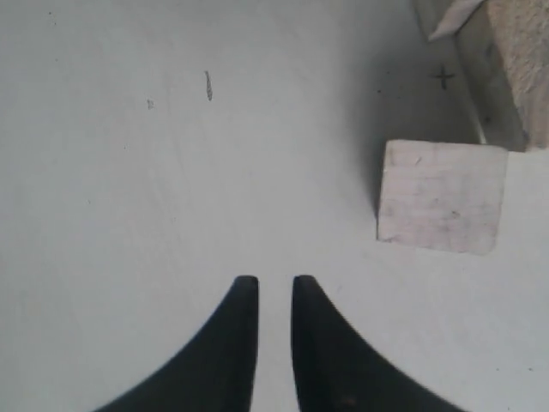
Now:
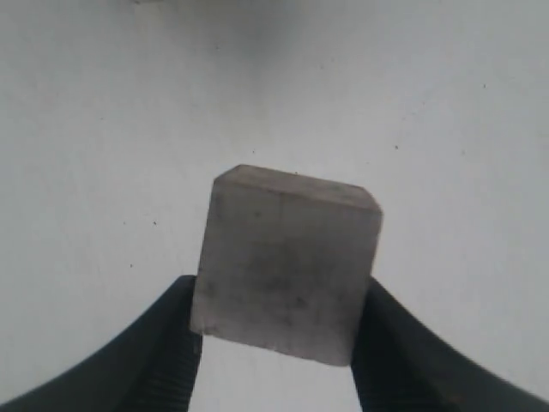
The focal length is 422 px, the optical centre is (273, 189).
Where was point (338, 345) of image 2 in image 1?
moved
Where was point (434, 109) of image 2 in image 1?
out of view
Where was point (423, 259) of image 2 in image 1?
out of view
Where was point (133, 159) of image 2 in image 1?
[492, 303]
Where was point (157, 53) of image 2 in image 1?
[507, 193]
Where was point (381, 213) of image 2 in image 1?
moved
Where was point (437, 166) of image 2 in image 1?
out of view
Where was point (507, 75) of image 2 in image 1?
out of view
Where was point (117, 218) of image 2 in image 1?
[481, 361]
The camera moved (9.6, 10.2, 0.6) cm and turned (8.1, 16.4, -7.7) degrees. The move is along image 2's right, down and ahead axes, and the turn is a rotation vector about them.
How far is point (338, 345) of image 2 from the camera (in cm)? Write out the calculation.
In image 1: it moved, so can't triangulate
Estimated depth ≈ 9.9 cm
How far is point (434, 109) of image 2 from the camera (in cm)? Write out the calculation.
In image 1: out of view, so can't triangulate
Estimated depth ≈ 20.1 cm
